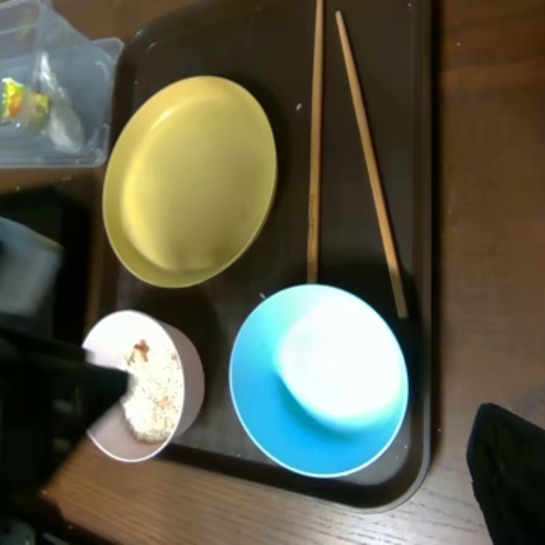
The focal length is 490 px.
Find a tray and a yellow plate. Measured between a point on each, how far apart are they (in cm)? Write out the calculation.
Tray: pixel (239, 40), depth ≈ 42.9 cm
Yellow plate: pixel (188, 186), depth ≈ 44.1 cm
Gap across the image ≈ 13.5 cm
Depth gap = 44.1 - 42.9 = 1.2 cm
Distance = √(gap across the image² + depth gap²) = √(13.5² + 1.2²) = 13.6 cm
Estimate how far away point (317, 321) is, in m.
0.349
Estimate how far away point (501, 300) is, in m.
0.300
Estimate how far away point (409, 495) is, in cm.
31.3
